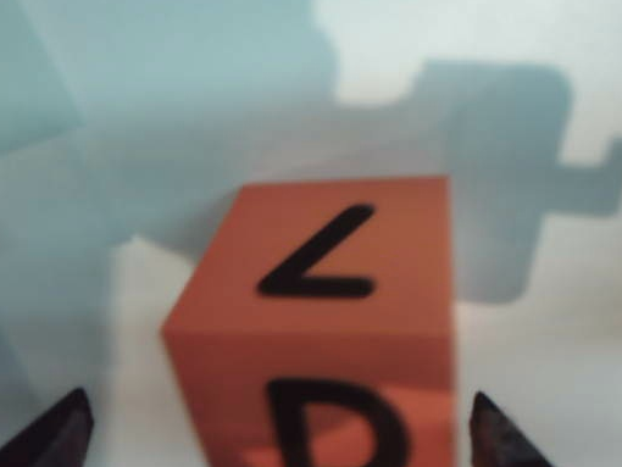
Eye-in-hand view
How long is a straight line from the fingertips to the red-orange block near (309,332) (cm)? Measured from the fingertips, the red-orange block near (309,332) is 1.6 cm away.
